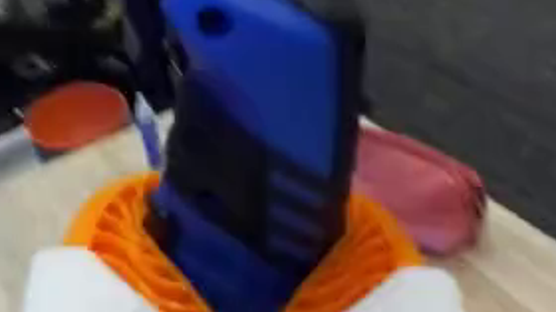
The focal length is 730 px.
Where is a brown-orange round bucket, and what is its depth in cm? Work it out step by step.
Location: (78, 114)
Opposite edges: (30, 135), (120, 94)
Size in the image = √((120 − 30)² + (135 − 94)²) = 99 px
True size ≈ 14.5 cm
Distance from the camera = focal length × true size / size in the image = 730 × 14.5 / 99 = 106.9 cm
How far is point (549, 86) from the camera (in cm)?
265.0
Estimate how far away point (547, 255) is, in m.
0.725
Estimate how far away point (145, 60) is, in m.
2.382
